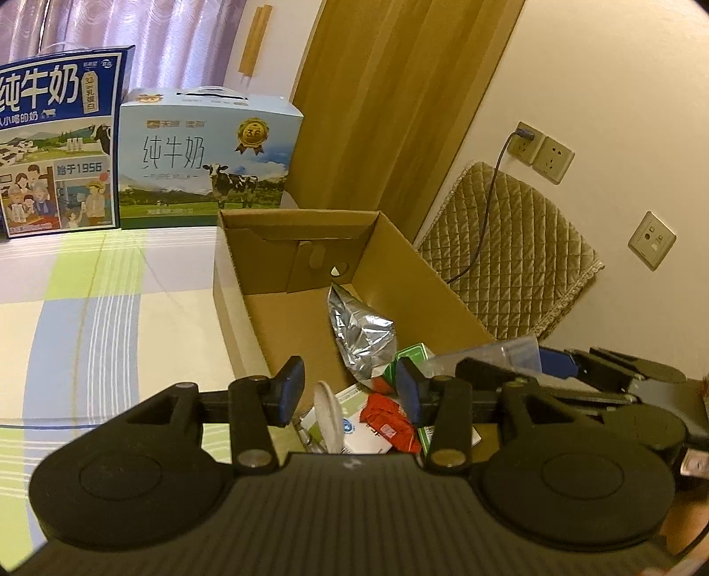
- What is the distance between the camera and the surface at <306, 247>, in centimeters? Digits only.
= 40
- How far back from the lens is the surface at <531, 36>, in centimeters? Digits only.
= 57
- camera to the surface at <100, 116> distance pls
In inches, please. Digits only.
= 12
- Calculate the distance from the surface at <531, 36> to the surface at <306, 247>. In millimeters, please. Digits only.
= 796
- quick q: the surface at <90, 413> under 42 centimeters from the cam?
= Yes.
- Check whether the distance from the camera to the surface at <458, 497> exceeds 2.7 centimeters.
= Yes.
